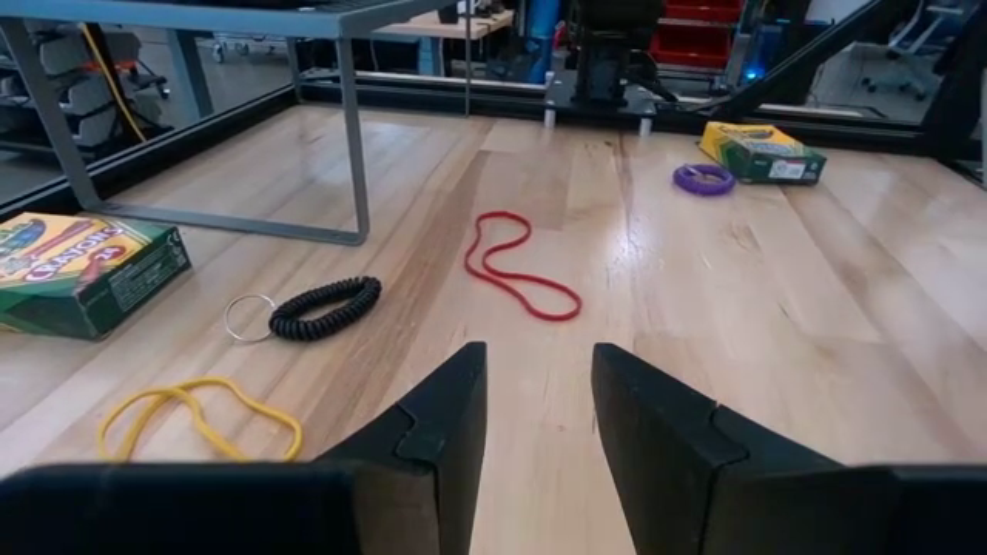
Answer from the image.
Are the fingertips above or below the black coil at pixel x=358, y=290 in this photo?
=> Below
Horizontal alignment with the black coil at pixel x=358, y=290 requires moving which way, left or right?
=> Left
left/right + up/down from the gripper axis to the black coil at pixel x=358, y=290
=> Left: 8.8 cm; down: 4.4 cm
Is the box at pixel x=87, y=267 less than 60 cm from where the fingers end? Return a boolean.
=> True
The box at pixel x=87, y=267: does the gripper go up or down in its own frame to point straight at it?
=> Down
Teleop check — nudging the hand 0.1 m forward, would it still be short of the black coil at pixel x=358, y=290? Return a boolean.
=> True
